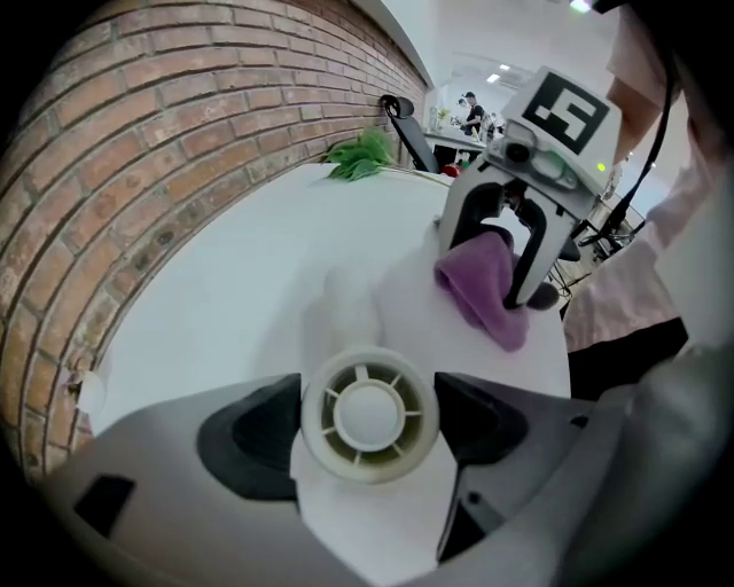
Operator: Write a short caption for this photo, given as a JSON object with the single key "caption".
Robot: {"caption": "Two grippers over a white table beside a brick wall, one holding a round white object and the other a purple cloth"}
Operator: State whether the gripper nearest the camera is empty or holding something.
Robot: Holding something
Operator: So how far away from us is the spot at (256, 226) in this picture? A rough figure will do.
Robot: 25 centimeters.
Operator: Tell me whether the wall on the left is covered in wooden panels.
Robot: No, the wall on the left is brick.
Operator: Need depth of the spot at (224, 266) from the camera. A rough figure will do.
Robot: 20 centimeters.
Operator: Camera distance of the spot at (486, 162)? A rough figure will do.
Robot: 12 centimeters.
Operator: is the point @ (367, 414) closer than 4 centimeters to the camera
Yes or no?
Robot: No.
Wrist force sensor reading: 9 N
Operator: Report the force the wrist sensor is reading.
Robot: 9 N
